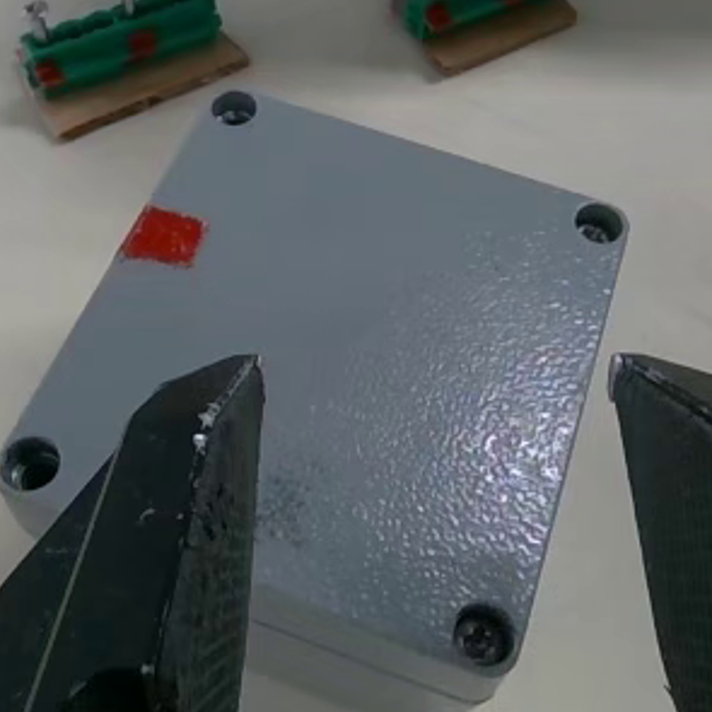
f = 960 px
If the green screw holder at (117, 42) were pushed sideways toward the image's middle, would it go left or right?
Right
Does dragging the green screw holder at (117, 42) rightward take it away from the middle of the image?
No
